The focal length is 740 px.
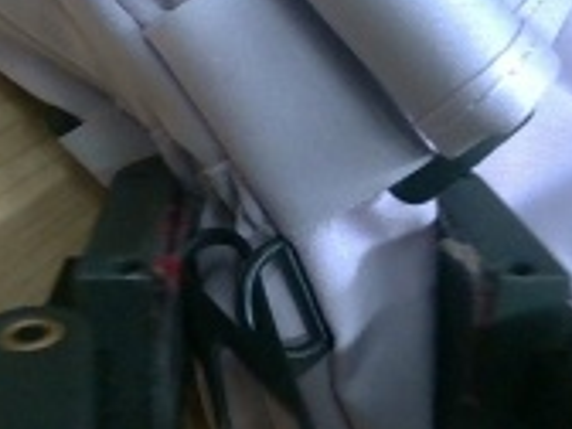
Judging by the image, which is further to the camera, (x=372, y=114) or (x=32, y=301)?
(x=32, y=301)

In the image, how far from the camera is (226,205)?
0.088 metres

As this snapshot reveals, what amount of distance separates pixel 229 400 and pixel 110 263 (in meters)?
0.025

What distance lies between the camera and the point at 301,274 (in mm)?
85

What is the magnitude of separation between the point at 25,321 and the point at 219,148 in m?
0.028

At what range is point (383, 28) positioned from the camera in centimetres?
7.0

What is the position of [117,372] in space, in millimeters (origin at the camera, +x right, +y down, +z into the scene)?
(-17, 16, 73)

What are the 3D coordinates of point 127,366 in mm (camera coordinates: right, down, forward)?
(-16, 15, 73)

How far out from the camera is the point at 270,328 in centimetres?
8.5

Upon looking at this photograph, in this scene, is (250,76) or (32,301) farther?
(32,301)

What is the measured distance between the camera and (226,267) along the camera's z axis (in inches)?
3.41

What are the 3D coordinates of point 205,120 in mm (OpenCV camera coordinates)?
(-9, -11, 82)

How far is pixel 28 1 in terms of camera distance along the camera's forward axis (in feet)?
0.290

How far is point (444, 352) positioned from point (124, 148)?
0.048 meters

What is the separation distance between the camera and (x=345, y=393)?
0.086 m

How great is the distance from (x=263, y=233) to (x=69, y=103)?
0.033 m

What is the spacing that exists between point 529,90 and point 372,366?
0.035 m

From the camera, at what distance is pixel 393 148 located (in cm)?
7.7

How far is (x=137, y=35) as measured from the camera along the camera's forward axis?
3.17 inches

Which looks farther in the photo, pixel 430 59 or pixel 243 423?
pixel 243 423
